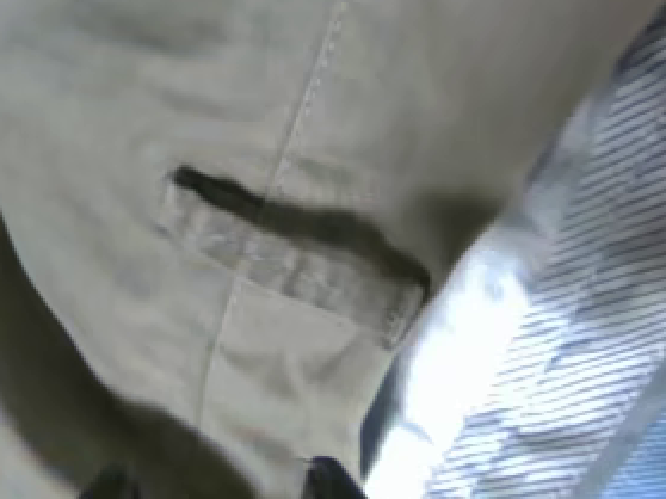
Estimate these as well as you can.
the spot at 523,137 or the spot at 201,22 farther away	the spot at 201,22
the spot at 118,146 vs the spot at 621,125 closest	the spot at 621,125
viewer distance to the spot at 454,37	15.3 centimetres
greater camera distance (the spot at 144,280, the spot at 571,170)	the spot at 144,280
